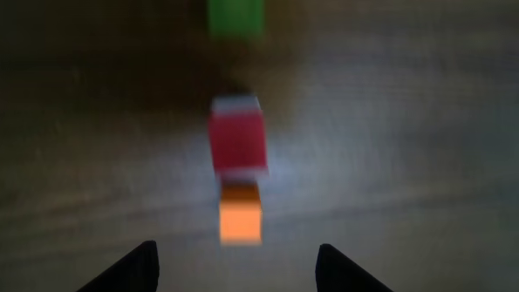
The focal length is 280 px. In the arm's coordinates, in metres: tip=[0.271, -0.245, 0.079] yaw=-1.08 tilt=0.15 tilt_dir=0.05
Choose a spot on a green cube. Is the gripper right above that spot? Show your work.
Green cube: at (235, 12)
Where the gripper would land: (234, 166)
Offset right in the image ~ 0.001 m
Offset up in the image ~ 0.085 m
Image right, in the arm's axes = (cos(yaw), sin(yaw)) = (cos(-1.08), sin(-1.08)) = (0.471, -0.882)
Image up, in the arm's axes = (-sin(yaw), cos(yaw)) = (0.882, 0.471)
Move = offset right * image right + offset up * image up = 0.001 * (0.471, -0.882) + 0.085 * (0.882, 0.471) = (0.075, 0.039) m
Target = tip + move = (0.271, -0.245) + (0.075, 0.039) = (0.346, -0.206) m
Distance to move = sqrt(0.075**2 + 0.039**2) = 0.085 m
Lined up (within 0.02 m)? 0.085 >= 0.02, so no
